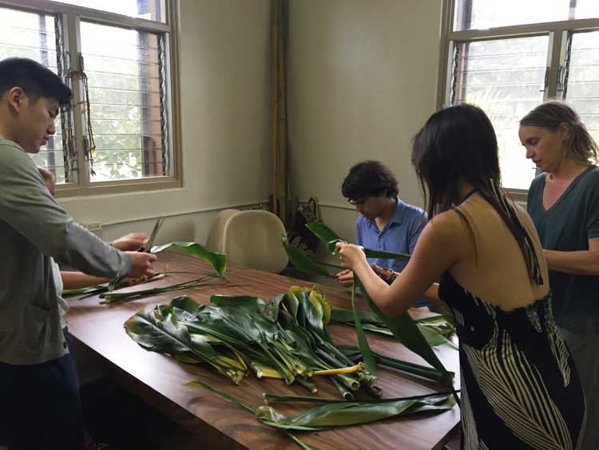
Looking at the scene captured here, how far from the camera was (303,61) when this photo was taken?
12.4 feet

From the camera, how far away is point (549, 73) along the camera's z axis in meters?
2.74

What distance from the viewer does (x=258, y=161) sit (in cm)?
383

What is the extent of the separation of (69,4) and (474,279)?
270cm

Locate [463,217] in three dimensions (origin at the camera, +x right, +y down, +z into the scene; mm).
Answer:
(352, -17, 986)

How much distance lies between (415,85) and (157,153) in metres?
1.86

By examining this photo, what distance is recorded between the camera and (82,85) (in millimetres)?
2715

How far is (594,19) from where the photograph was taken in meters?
2.57

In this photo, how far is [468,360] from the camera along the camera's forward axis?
3.46ft

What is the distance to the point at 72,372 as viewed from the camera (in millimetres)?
1336

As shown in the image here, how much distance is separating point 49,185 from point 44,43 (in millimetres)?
1276

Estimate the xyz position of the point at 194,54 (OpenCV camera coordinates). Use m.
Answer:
(-0.74, -1.19, 3.22)

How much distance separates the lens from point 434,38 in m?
3.06

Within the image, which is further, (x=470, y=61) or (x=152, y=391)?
(x=470, y=61)

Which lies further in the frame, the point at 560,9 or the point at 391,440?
the point at 560,9

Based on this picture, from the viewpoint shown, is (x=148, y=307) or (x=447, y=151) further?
(x=148, y=307)

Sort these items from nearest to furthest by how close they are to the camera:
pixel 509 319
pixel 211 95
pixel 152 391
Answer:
pixel 509 319
pixel 152 391
pixel 211 95

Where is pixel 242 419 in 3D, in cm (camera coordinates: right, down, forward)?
(-13, 45, 108)

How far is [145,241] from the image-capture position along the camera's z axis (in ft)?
6.18

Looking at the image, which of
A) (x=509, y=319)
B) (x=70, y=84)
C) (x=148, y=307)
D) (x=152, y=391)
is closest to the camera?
(x=509, y=319)

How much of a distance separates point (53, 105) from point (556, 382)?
1475 millimetres

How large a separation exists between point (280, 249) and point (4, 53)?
6.09 feet

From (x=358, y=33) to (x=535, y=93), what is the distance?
1334 millimetres
